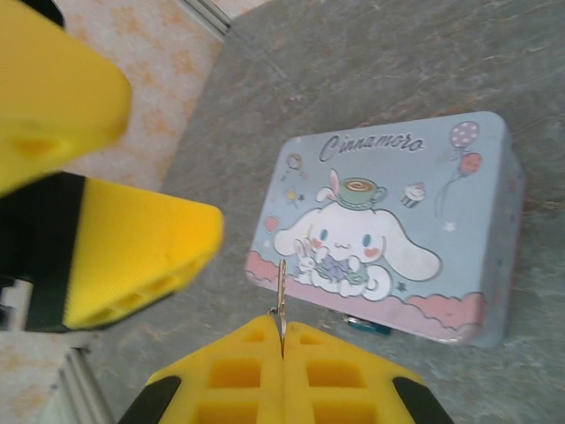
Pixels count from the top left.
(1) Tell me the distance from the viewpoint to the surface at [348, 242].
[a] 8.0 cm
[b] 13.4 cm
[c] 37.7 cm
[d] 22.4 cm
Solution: [d] 22.4 cm
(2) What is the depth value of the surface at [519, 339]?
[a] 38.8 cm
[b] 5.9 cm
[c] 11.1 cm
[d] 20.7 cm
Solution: [d] 20.7 cm
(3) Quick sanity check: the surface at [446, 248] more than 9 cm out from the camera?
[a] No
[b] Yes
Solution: [b] Yes
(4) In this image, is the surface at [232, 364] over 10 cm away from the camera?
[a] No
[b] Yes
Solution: [a] No
